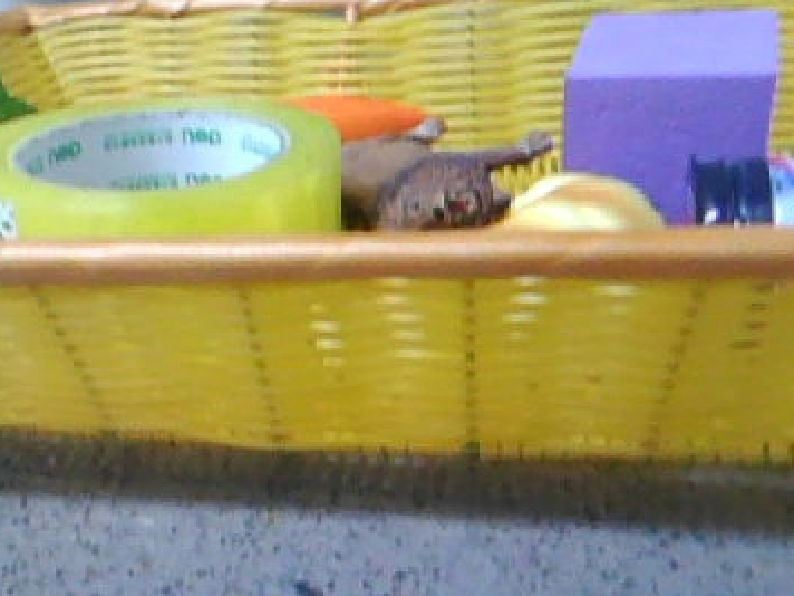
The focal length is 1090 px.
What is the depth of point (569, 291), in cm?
21.0
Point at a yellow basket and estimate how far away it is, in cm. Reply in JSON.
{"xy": [676, 342], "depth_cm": 21.7}
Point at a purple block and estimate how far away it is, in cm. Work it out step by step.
Position in the image: (667, 90)
Edges: (565, 116), (770, 116)
Apparent size = 770 − 565 = 205 px
Physical size ≈ 5.9 cm
Distance from the camera = focal length × physical size / apparent size = 1090 × 5.9 / 205 = 31.4 cm
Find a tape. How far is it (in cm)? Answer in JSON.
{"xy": [186, 168], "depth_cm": 36.3}
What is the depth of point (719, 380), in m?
0.226
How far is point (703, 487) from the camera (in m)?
0.257
